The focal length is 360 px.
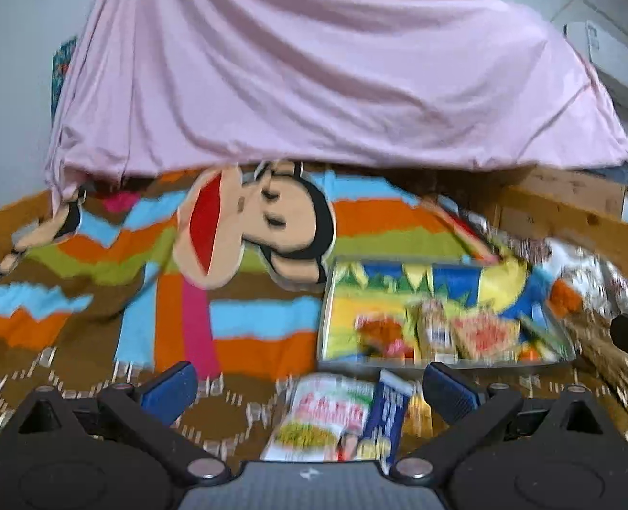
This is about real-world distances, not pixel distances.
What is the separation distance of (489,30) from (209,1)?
0.73m

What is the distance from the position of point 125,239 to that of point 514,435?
2.140 feet

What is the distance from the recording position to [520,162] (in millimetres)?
728

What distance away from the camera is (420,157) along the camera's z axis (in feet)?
2.52

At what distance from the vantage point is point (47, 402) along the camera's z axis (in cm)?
6.8

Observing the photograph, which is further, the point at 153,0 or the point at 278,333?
the point at 153,0

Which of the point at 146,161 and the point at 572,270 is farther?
the point at 146,161

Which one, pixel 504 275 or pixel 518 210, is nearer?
pixel 504 275

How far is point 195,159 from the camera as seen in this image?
770 millimetres

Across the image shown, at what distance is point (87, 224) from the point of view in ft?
2.06

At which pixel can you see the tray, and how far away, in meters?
[395,298], 0.562 meters

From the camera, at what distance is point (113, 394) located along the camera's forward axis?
3.17 inches

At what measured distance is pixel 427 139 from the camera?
0.76m

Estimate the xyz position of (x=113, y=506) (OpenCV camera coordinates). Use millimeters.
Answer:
(-33, 41, 40)

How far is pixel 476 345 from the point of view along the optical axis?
0.41 meters

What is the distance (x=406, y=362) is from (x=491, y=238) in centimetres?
41.7

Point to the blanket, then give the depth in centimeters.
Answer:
[69, 378], 28.1 centimeters

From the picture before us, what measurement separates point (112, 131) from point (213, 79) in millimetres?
284

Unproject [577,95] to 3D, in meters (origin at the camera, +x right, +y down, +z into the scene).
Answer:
(0.701, -0.443, 0.684)
